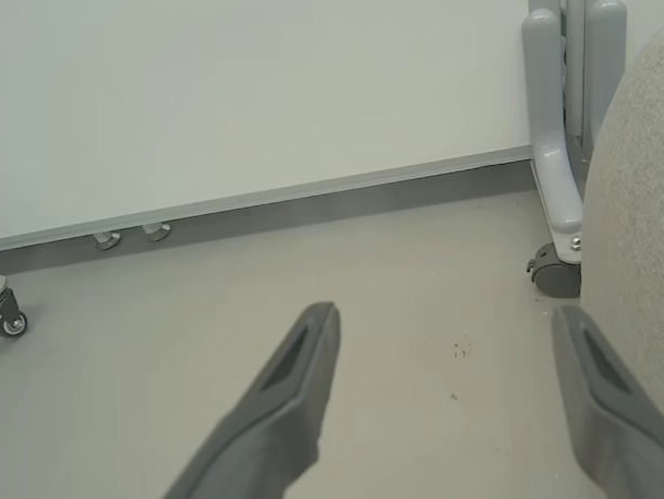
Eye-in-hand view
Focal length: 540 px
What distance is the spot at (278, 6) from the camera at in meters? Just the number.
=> 0.59
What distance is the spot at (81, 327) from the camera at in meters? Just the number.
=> 0.79
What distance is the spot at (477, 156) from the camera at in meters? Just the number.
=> 0.67
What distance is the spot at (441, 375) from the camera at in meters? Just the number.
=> 0.53
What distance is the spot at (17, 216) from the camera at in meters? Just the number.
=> 0.84
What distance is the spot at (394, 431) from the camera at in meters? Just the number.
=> 0.50
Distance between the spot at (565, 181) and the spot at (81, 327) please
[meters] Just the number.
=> 0.66
